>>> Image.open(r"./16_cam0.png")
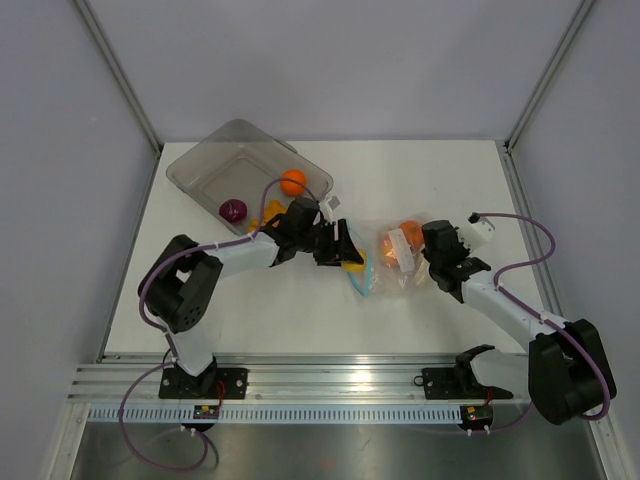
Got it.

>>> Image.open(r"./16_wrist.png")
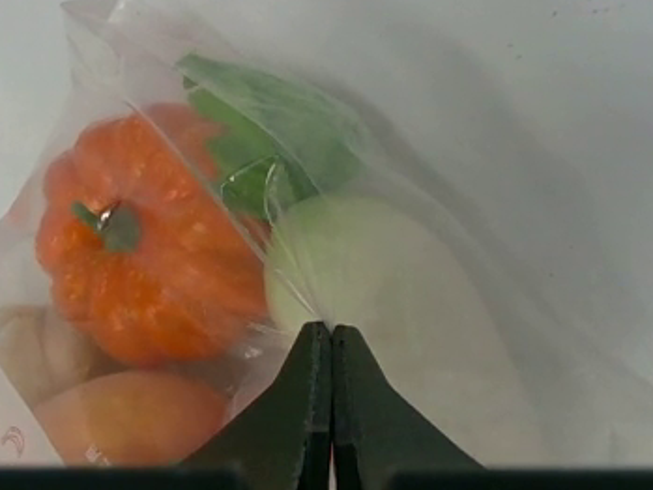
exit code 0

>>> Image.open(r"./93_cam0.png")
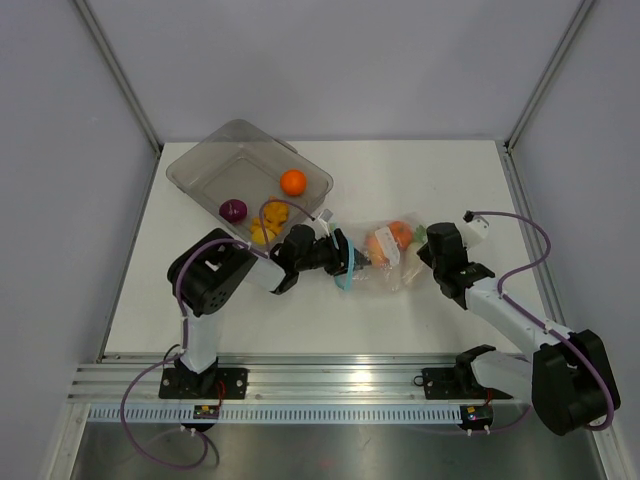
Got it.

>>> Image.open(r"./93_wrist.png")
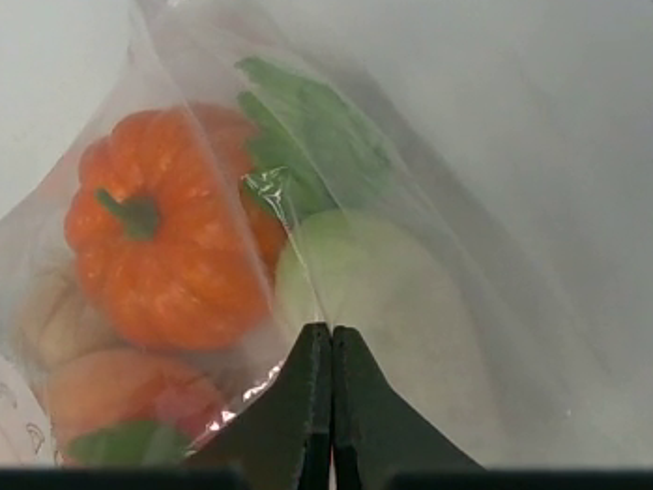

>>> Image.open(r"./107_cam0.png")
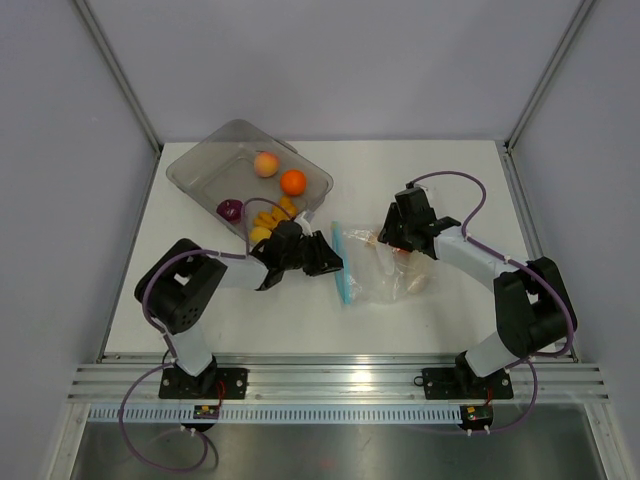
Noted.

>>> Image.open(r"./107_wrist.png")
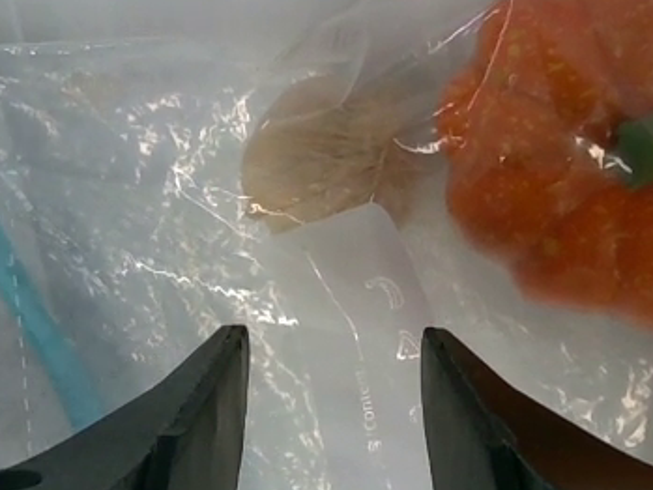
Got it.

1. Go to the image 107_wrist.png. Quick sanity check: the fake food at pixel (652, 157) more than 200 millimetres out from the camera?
No.
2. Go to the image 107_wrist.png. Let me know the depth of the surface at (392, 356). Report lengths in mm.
220 millimetres.
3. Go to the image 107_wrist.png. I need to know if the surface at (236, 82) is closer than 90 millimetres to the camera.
No.
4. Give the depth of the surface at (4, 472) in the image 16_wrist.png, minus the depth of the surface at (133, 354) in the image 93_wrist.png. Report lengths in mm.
-173 millimetres.
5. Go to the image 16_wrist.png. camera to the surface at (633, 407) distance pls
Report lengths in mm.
204 millimetres.
